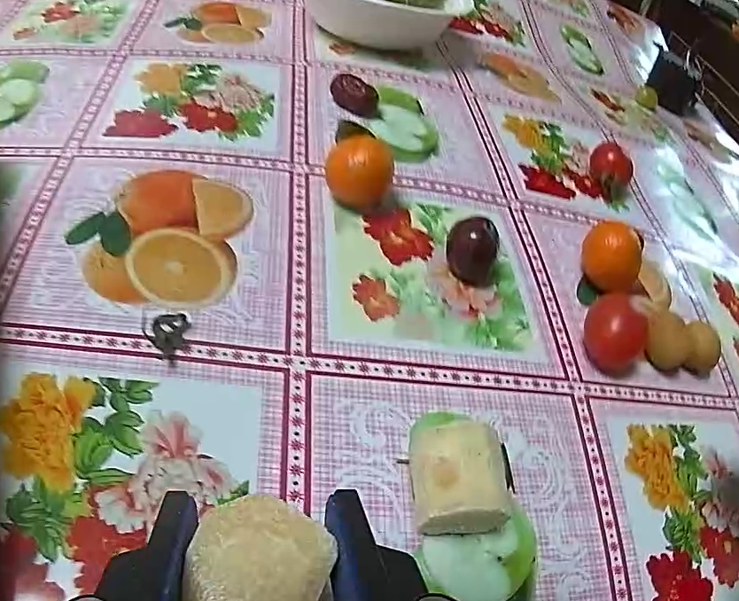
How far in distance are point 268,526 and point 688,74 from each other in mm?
608

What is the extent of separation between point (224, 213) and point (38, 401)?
121 mm

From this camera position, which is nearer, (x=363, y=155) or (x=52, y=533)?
(x=52, y=533)

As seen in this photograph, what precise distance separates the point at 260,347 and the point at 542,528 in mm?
125

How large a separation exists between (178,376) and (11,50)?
1.015 feet

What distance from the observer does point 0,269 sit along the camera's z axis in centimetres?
19.2

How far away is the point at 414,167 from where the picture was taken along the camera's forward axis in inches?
11.91

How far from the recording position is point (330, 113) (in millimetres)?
320

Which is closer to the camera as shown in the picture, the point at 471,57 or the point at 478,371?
the point at 478,371

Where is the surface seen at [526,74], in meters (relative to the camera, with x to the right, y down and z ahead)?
(0.147, -0.202, 0.449)

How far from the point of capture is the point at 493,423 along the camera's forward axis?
205 millimetres

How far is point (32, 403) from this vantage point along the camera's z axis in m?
0.159

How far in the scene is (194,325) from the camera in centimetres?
19.8

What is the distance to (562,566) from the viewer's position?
170 mm

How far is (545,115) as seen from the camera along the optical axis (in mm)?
396

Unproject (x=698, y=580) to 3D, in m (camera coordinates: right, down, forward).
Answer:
(0.146, 0.107, 0.177)

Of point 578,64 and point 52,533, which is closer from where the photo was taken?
point 52,533

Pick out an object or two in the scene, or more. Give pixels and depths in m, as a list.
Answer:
- bench (464, 353): 0.224 m
- pale peeled fruit chunk (256, 589): 0.089 m
